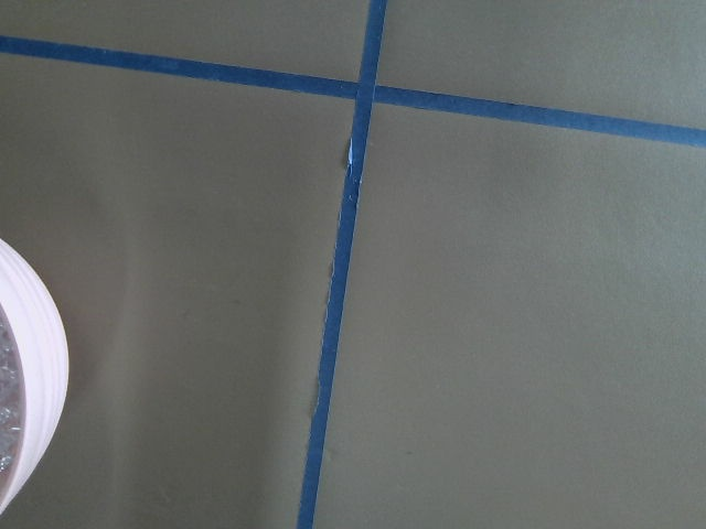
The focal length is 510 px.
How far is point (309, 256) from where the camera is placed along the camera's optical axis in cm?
31.9

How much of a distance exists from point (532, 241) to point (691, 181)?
104 mm

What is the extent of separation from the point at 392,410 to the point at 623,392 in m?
0.15

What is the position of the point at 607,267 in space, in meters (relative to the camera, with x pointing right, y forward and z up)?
(0.157, 0.317, -0.003)

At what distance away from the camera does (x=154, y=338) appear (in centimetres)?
32.4

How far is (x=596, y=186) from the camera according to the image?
12.34 inches

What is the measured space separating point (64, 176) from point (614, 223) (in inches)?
13.50

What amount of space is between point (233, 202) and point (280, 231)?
0.04 m

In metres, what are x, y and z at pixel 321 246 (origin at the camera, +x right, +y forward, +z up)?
(-0.021, 0.319, 0.010)

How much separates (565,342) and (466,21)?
207mm

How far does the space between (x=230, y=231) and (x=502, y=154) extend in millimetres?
175

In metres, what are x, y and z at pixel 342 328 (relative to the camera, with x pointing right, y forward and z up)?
(-0.008, 0.322, -0.042)

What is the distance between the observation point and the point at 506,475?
1.077 ft

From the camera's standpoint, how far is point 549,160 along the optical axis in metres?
0.31

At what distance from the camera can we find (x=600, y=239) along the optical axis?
0.32m

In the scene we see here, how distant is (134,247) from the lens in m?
0.32

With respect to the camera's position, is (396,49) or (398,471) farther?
(398,471)

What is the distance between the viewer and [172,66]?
0.31m

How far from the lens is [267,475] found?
330 mm
